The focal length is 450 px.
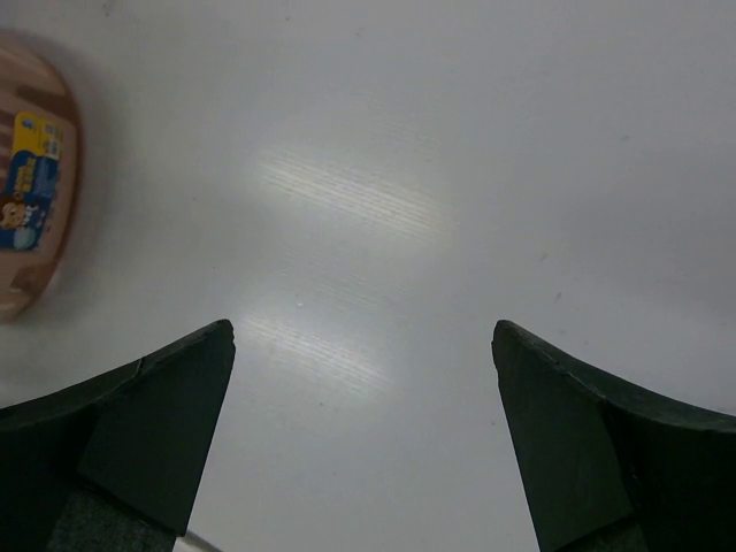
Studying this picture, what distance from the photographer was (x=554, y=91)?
1.256 ft

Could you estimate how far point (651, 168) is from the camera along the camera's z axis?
36.0cm

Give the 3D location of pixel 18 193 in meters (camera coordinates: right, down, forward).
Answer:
(-0.368, -0.082, 0.459)

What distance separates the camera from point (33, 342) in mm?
557

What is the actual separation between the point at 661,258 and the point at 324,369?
1.009ft

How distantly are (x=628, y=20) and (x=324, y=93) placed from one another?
27.0 cm

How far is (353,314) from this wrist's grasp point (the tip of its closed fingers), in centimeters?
28.2

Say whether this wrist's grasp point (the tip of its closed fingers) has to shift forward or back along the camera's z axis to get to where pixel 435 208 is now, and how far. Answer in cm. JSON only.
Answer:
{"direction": "forward", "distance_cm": 26.0}

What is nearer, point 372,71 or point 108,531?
point 108,531

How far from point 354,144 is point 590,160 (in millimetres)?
209

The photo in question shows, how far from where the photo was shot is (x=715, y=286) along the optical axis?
1.127 feet

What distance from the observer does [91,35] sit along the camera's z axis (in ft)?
1.766

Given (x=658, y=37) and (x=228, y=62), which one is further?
(x=228, y=62)

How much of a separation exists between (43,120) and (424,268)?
0.435m

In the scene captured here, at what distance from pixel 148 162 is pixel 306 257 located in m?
0.227

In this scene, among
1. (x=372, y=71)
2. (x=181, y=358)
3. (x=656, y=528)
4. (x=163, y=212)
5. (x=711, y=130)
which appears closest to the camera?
(x=656, y=528)

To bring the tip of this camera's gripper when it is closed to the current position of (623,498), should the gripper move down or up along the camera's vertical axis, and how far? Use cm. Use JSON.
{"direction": "down", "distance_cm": 1.7}

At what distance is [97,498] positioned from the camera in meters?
0.078

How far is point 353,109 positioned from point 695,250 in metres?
0.315

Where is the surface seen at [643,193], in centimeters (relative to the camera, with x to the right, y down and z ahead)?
(21.4, -6.5, 36.1)

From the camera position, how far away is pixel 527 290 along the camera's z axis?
386 mm

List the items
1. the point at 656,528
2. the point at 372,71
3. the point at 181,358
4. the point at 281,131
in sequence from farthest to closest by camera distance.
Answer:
the point at 281,131 > the point at 372,71 > the point at 181,358 > the point at 656,528

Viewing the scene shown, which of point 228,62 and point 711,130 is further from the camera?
point 228,62

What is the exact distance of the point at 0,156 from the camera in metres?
0.435

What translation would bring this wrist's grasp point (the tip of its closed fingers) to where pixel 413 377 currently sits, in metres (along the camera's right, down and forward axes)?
(0.038, 0.076, 0.262)

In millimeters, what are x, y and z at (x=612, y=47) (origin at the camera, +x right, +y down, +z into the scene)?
(195, -187, 370)

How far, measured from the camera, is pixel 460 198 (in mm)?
404
